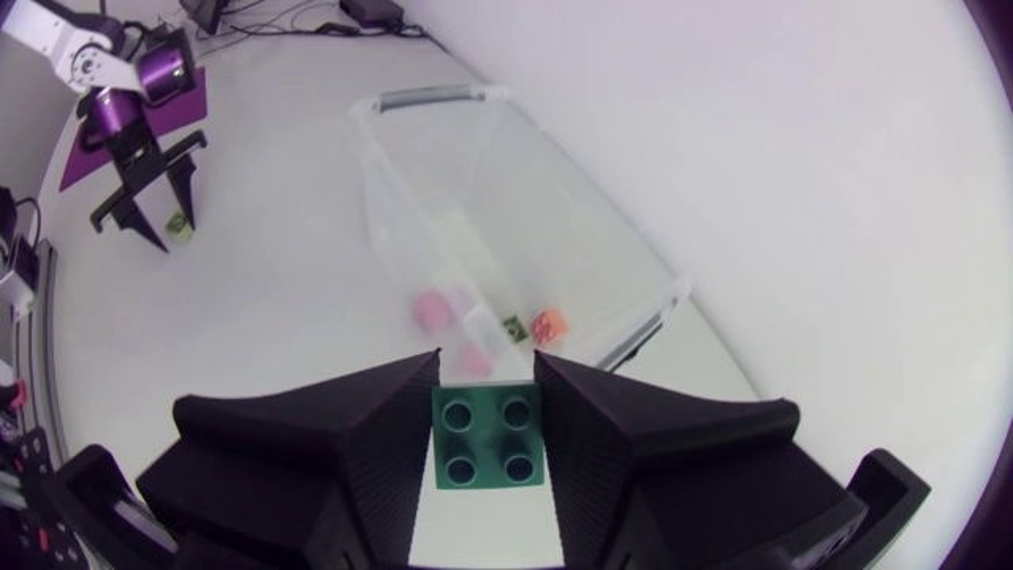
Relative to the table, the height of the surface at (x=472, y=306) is 17.1 centimeters.
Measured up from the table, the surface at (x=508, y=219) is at 3.0 centimeters.
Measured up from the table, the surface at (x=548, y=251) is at 2.5 centimeters.
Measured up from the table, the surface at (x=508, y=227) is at 2.3 centimeters.
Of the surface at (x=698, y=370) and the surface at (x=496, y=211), the surface at (x=698, y=370) is lower.
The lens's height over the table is 33.9 centimeters.
